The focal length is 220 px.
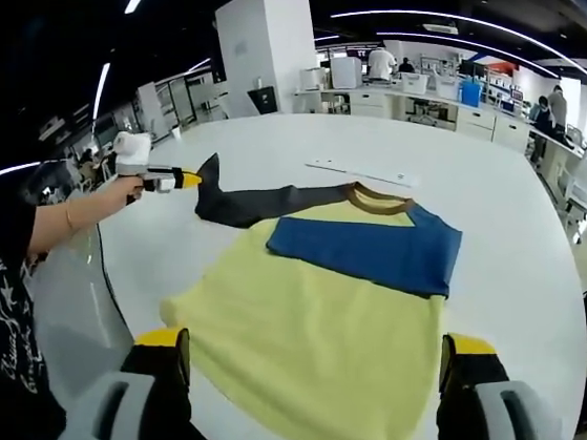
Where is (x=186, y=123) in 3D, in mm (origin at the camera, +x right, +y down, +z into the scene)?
(-3158, -2822, 5476)

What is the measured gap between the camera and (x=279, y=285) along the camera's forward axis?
0.30 m

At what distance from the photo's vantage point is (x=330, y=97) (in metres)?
3.14

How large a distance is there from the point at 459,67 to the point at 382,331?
21.560 ft

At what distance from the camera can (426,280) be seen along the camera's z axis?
249mm

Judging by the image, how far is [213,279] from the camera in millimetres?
327

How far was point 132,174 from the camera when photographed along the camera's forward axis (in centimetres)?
30.1

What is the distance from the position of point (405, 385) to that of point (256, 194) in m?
0.47

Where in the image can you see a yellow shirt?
(312,325)

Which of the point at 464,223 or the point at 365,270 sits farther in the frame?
the point at 464,223

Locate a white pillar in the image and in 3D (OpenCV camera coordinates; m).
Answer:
(265, 51), at (-0.406, -2.120, 2.185)

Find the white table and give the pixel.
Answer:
(512, 236)

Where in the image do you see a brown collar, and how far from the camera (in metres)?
(377,201), 0.410 metres

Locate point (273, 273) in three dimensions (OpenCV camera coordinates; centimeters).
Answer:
(-3.0, 7.9, 31.9)

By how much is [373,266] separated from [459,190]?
32.2cm

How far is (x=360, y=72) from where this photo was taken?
203.6 centimetres

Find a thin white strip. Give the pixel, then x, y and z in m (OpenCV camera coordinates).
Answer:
[361, 173], at (0.165, -0.114, 0.515)

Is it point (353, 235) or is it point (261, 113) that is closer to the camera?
point (353, 235)

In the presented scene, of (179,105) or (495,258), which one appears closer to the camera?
(495,258)

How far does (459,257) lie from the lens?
0.27m

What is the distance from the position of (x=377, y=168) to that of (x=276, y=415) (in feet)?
1.81

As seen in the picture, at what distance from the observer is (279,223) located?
16.01 inches
